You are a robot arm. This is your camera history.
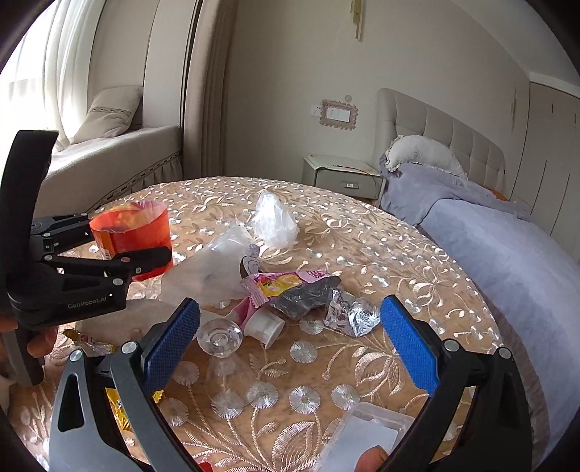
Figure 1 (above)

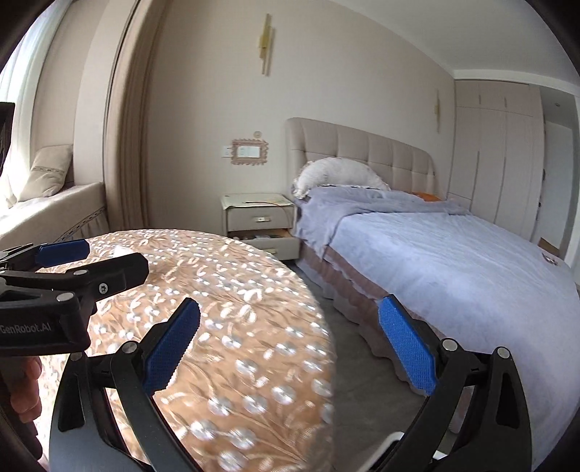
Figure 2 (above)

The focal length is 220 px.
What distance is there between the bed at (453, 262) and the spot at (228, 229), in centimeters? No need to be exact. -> 122
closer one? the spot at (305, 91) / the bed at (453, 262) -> bed at (453, 262)
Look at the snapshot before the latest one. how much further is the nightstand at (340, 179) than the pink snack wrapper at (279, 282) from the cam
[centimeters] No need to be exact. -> 108
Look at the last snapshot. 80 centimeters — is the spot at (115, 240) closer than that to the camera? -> Yes.
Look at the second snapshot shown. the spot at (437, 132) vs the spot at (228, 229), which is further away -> spot at (437, 132)
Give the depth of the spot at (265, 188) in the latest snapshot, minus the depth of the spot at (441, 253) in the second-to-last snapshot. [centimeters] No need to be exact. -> 136
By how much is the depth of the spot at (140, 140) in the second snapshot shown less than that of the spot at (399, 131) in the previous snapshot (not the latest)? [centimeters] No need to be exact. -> 19
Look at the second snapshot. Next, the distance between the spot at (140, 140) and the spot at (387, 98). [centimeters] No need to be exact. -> 223
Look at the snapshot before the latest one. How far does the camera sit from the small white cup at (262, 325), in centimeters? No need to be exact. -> 17
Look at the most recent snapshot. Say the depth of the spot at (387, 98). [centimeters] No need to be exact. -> 177
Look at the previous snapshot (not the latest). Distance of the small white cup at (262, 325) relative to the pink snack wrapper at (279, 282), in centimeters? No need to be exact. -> 4
